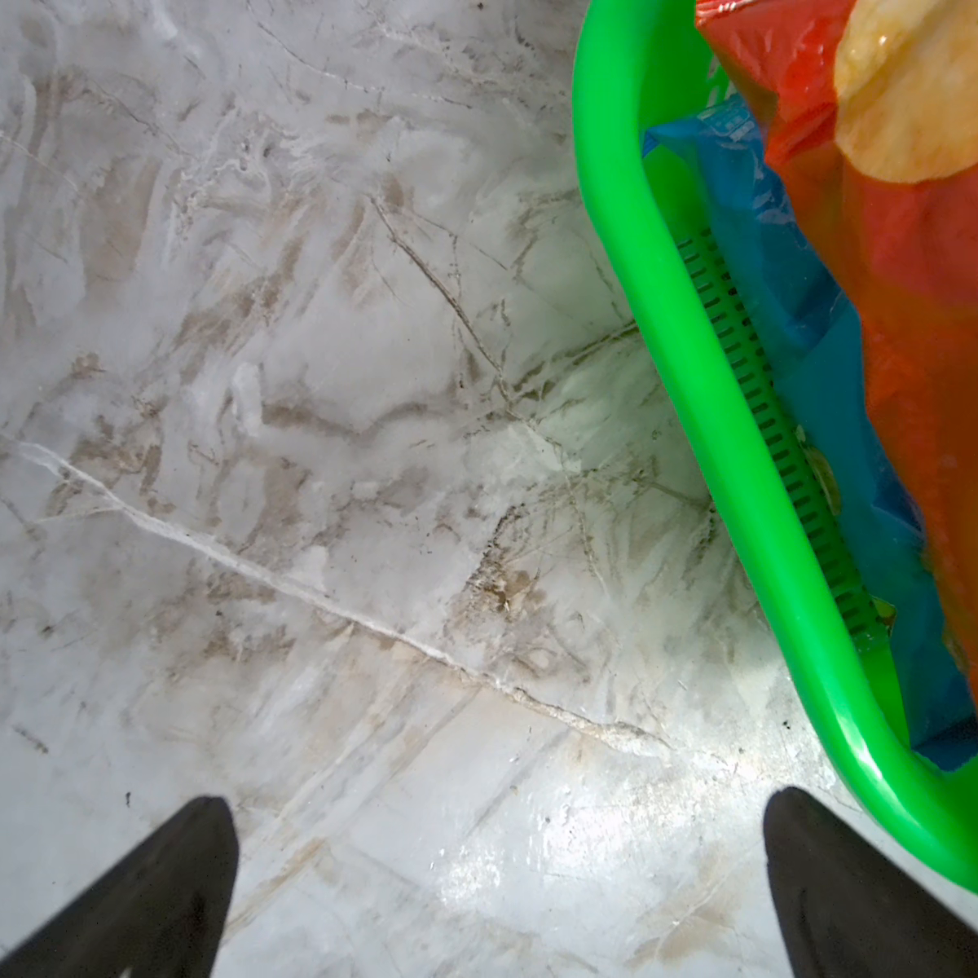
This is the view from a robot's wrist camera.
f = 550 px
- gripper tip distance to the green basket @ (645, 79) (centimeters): 17.3
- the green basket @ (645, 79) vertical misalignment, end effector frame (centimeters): up 11.7
